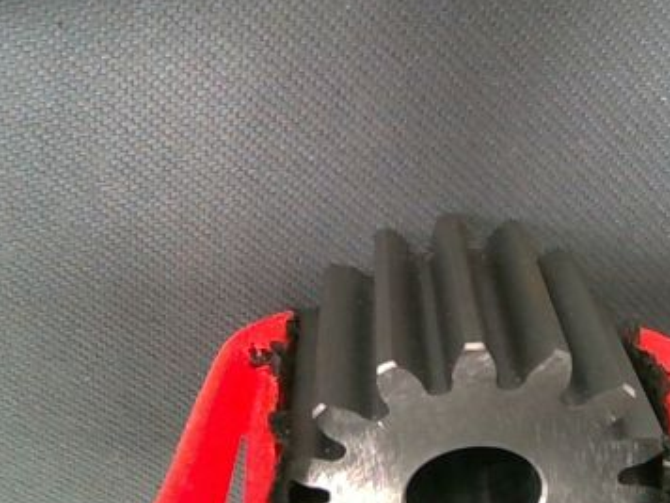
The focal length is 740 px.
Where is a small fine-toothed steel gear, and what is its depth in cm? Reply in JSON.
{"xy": [478, 430], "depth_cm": 7.3}
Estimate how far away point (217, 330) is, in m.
0.102
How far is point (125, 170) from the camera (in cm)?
9.0
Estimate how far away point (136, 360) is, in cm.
10.4
